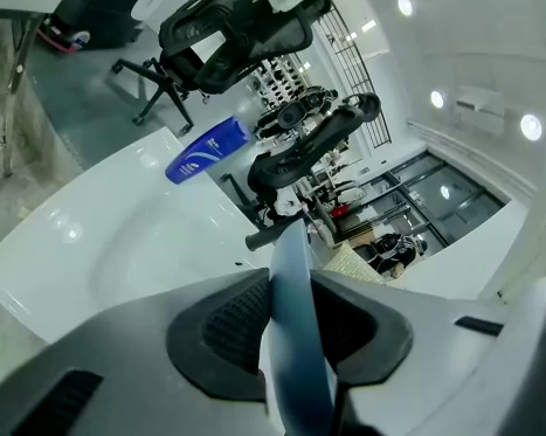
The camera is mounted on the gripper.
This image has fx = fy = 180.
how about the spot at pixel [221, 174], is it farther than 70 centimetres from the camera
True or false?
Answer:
true
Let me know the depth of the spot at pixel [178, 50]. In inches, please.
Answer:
20.8 inches
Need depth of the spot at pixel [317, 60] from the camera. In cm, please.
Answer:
390.1 centimetres
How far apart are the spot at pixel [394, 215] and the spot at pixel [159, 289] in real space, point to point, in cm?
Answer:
532.4 centimetres
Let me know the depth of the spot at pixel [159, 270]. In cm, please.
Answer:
25.4 centimetres
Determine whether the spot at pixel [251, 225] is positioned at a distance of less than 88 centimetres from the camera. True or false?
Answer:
true
